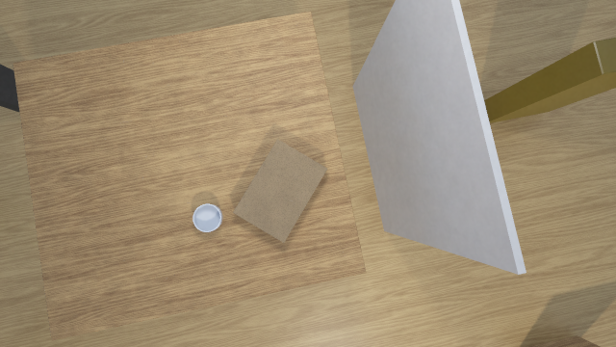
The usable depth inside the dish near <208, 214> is 2.3 cm.
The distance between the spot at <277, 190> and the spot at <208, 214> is 22.8 cm.
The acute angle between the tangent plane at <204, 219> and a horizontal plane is 0°.
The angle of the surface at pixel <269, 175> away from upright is 90°.
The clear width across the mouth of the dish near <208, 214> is 7.8 cm.
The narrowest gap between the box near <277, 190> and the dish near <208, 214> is 3.7 cm.
